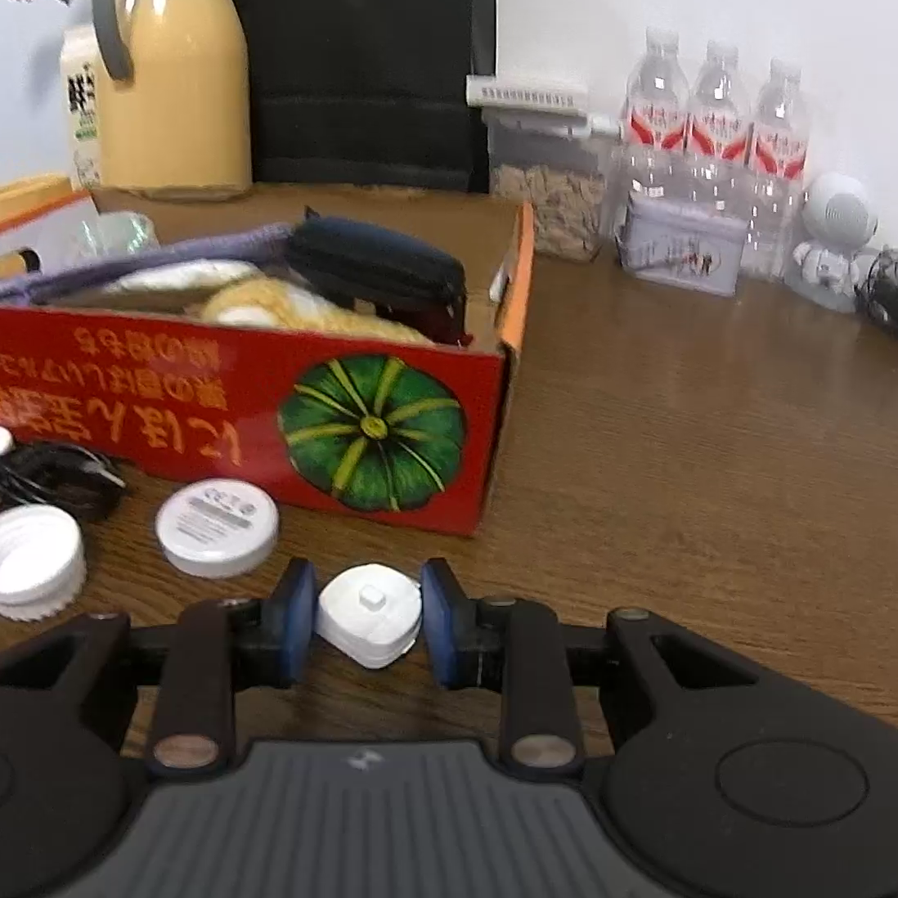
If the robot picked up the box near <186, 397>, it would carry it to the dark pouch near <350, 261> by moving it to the right in the frame.
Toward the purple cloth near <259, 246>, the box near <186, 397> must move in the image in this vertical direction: up.
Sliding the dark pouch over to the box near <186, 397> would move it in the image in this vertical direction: down.
